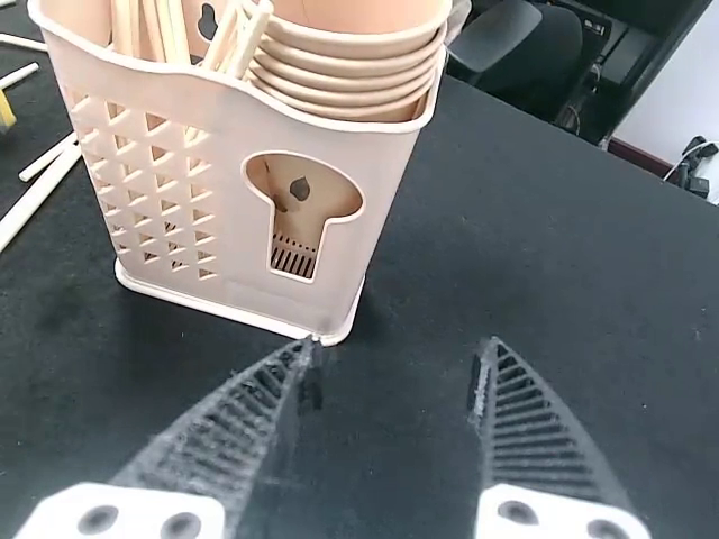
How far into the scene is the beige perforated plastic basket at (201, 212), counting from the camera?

9.0 inches.

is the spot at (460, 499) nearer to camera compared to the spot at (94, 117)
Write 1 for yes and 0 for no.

0

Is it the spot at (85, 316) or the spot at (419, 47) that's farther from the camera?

The spot at (85, 316).

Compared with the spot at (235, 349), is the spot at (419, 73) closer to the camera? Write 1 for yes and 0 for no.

1

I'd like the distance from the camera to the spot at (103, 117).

7.5 inches.

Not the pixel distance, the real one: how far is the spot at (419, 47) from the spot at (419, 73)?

0.3 inches.

